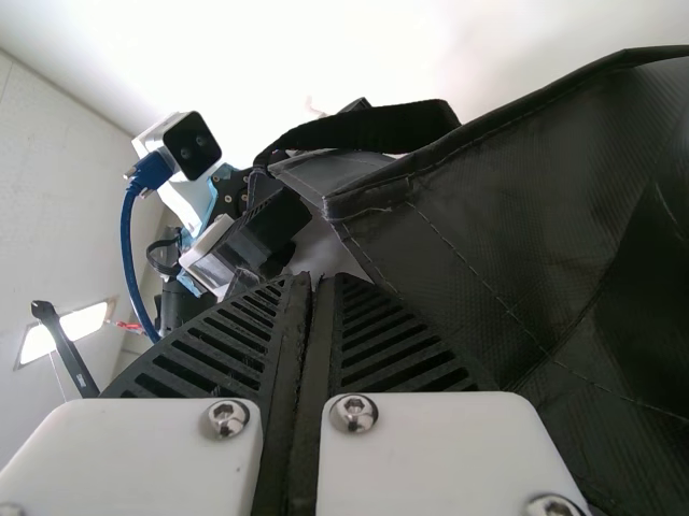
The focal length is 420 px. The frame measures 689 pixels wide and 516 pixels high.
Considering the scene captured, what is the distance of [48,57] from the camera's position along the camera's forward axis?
173.9 centimetres

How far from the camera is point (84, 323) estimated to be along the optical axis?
2.82 metres

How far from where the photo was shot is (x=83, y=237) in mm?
2733

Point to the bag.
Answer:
(518, 226)

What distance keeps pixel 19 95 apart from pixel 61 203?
657 millimetres

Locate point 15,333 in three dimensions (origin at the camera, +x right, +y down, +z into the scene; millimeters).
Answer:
(-1877, 436, 2381)

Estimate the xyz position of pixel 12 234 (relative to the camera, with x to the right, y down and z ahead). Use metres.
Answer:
(-1.743, -0.118, 2.190)

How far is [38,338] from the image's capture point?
247.4cm

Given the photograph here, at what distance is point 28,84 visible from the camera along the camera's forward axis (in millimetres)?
2051

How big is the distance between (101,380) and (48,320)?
1.94 metres

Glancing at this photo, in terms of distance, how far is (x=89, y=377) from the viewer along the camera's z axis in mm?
1678

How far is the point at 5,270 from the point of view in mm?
2210

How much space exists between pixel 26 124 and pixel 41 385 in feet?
5.38

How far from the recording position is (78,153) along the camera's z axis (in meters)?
2.49
